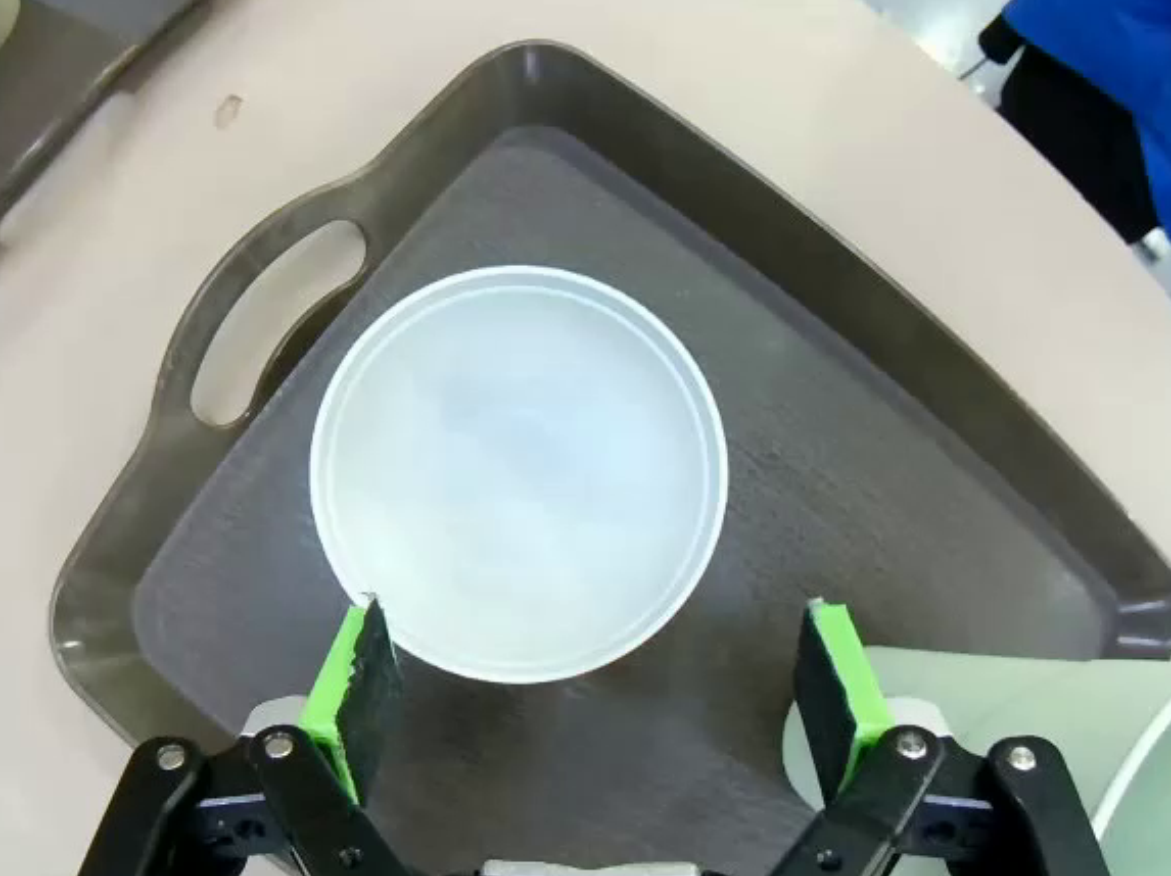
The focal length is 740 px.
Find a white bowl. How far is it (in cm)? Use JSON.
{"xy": [520, 503], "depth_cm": 23.0}
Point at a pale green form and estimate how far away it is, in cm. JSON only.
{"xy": [1026, 701], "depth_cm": 13.9}
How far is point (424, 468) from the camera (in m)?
0.220
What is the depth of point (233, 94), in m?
0.261
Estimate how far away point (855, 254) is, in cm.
25.1
